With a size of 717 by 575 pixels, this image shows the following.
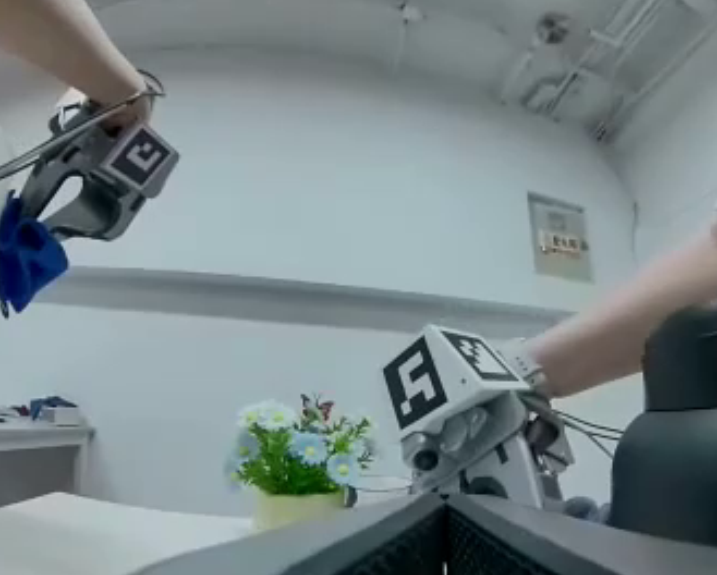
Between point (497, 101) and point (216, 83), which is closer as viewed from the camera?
point (216, 83)

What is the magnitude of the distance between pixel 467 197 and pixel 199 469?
197.0 cm

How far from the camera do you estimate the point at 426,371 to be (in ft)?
0.700

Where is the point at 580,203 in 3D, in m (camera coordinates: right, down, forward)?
(1.507, -0.641, 1.948)

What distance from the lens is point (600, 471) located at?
4.530 feet

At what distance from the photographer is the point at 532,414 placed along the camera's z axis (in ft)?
0.576

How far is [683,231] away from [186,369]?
297.0 centimetres

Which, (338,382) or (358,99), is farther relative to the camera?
(358,99)

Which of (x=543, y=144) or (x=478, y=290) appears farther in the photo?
(x=543, y=144)

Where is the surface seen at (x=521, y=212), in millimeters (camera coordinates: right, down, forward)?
(976, -490, 1846)

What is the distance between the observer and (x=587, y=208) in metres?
1.945

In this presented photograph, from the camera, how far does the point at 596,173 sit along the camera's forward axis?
208.1cm

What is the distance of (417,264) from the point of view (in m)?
1.650

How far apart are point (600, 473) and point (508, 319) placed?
3.644ft

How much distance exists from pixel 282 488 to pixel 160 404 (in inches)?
56.30

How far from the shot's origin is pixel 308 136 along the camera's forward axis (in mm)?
1847

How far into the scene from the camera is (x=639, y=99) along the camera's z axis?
1.805 metres

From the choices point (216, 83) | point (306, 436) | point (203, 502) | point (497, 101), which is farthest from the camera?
point (497, 101)

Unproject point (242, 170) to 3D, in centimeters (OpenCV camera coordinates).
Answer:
(-61.3, -61.0, 173.5)

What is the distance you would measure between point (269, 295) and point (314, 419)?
1.305 m

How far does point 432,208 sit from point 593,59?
1.655m

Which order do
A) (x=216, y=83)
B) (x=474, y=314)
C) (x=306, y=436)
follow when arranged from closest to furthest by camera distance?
1. (x=306, y=436)
2. (x=474, y=314)
3. (x=216, y=83)

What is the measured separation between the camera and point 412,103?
202.9cm
